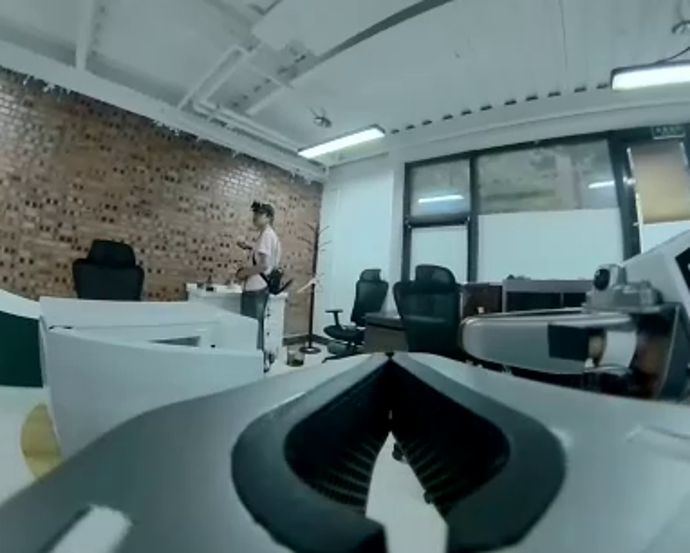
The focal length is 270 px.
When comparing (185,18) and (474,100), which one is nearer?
(185,18)

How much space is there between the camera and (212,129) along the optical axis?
9.595 ft

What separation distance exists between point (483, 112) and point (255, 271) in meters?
3.006

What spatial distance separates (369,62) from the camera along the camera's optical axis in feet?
6.504

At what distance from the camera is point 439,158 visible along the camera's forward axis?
3.240 metres

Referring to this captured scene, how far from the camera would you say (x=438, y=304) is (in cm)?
167.2

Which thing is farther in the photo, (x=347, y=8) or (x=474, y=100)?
(x=474, y=100)

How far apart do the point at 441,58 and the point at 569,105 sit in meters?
1.486

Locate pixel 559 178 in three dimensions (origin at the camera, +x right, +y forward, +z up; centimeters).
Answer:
(239.2, 233.5, 105.0)

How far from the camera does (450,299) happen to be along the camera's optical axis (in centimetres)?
169.9

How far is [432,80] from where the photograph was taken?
2.105 metres

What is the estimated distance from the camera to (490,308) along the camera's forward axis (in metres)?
1.700

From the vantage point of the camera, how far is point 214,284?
3302 mm

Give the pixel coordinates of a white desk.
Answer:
[150, 351]

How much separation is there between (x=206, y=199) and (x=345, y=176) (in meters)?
2.022

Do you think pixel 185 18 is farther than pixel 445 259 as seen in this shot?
No

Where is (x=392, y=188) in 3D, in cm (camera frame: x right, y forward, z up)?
(62.8, 349.9, 118.0)

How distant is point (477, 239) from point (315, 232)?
98.90 inches
